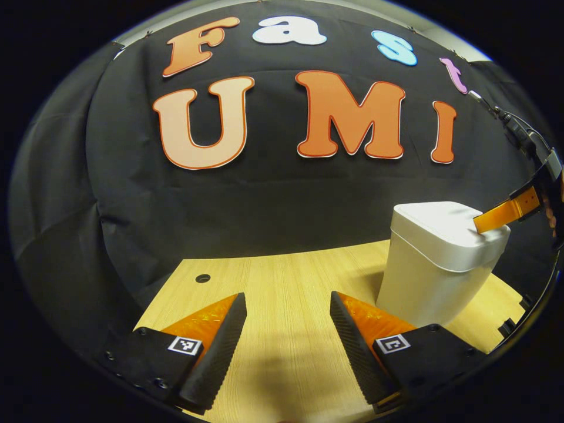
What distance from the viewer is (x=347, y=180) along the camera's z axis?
0.533 metres

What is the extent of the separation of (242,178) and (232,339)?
0.465 metres

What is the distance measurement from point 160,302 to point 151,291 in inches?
6.53

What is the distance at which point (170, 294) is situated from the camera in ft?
1.430

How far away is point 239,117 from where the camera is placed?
0.428m

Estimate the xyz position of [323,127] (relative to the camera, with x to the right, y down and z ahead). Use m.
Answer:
(0.112, -0.261, 0.459)

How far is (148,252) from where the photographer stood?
51.2 centimetres

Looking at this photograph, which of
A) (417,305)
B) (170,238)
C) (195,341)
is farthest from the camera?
(170,238)

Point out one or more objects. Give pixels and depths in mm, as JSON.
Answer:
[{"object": "pale wood-grain tabletop", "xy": [286, 281], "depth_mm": 486}, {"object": "white plastic desktop garbage bin", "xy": [442, 264], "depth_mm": 169}]

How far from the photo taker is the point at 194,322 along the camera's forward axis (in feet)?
0.285

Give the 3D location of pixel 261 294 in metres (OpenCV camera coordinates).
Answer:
(-0.055, 0.241, 0.440)

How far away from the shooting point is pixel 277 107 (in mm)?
426

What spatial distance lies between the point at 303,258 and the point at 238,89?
60.7 cm

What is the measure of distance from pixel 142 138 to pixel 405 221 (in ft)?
2.306

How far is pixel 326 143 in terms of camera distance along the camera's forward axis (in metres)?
0.479

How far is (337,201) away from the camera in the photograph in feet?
1.829

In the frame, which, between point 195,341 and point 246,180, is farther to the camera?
point 246,180

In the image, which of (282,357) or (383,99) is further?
(383,99)
